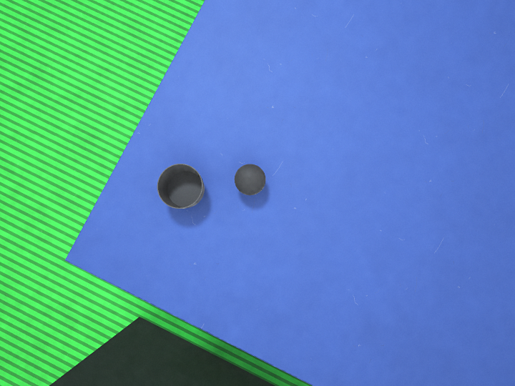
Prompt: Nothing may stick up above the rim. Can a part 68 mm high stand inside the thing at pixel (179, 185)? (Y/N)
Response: N

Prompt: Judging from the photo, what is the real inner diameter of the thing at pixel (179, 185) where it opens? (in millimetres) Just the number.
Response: 58

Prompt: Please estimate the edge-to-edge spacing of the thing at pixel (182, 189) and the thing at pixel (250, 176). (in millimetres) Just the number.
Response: 42

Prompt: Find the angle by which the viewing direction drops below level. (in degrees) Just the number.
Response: 84

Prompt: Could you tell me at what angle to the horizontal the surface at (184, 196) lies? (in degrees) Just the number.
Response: 0

